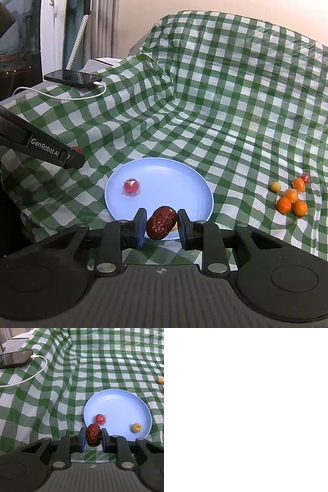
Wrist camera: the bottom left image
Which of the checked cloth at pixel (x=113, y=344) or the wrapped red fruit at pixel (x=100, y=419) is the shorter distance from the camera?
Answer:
the wrapped red fruit
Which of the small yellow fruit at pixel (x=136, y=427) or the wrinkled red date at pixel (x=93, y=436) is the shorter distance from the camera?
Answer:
the wrinkled red date
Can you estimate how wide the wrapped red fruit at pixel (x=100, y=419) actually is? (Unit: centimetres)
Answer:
approx. 3.1 centimetres
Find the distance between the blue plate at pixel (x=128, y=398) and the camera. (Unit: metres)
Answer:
approx. 0.377 metres
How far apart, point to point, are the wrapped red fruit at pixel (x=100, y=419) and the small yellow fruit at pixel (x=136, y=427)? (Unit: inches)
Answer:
approx. 4.0 inches
